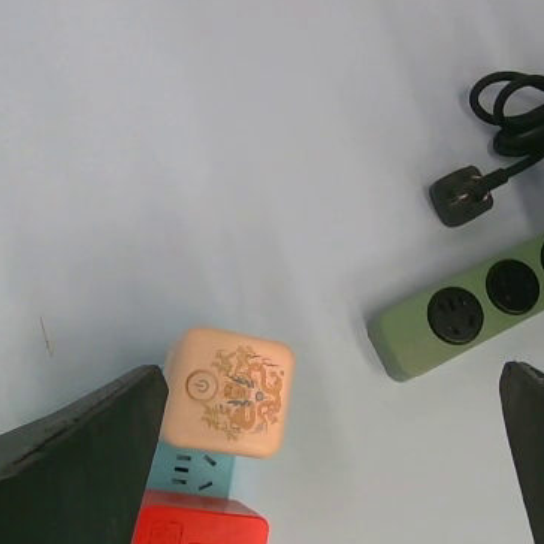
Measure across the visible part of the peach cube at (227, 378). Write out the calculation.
Actual size ~ 5.4 cm
Endpoints: (218, 451), (234, 334)
Size in the image = sqrt((234 - 218)**2 + (451 - 334)**2) = 118 px
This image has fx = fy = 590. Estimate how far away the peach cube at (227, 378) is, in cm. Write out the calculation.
Distance = focal length * actual size / size in the image = 590 * 5.4 / 118 = 27.0 cm
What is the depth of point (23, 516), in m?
0.083
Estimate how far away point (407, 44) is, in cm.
43.2
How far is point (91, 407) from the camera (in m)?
0.110
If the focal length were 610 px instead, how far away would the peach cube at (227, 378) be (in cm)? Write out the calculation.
Distance = focal length * actual size / size in the image = 610 * 5.4 / 118 = 27.9 cm
